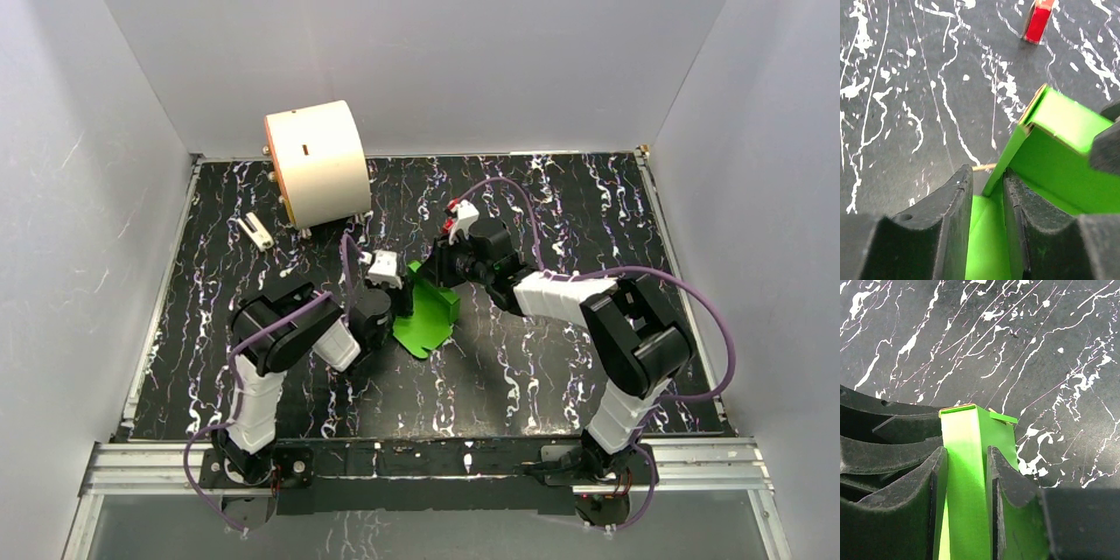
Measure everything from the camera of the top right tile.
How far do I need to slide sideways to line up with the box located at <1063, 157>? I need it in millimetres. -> 38 mm to the right.
